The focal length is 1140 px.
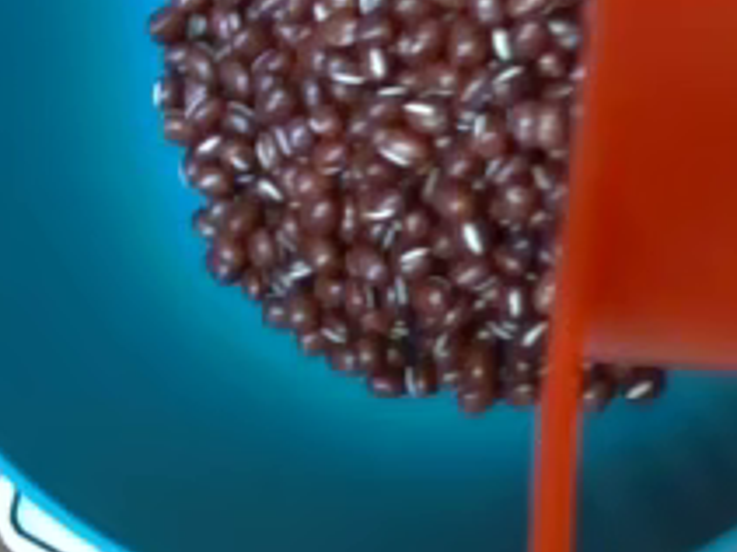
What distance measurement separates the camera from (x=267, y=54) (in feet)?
0.668

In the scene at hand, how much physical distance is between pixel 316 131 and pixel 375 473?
58 millimetres

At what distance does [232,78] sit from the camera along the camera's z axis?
0.206m

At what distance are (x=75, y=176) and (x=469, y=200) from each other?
68mm

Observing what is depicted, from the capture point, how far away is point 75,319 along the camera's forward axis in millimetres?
188

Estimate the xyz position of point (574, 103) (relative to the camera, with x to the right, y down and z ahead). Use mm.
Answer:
(32, -26, 172)

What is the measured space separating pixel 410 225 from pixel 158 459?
0.054 metres

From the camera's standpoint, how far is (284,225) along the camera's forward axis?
20.3cm

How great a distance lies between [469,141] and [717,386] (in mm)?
55

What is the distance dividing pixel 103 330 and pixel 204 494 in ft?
0.113

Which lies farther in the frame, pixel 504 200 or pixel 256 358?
pixel 256 358

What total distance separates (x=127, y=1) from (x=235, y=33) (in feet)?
0.068

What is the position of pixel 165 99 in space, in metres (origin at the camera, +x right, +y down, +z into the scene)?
(-0.035, -0.031, 0.211)

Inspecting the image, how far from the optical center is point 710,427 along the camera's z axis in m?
0.164

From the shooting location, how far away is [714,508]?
0.451ft

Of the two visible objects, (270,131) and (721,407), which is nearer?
(721,407)

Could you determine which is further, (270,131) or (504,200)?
(270,131)

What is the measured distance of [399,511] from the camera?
17.4 centimetres

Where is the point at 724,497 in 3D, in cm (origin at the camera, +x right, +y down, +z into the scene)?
(4.5, 2.8, 13.8)

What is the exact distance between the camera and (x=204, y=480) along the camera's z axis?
0.176 metres

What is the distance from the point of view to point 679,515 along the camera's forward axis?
0.142 m
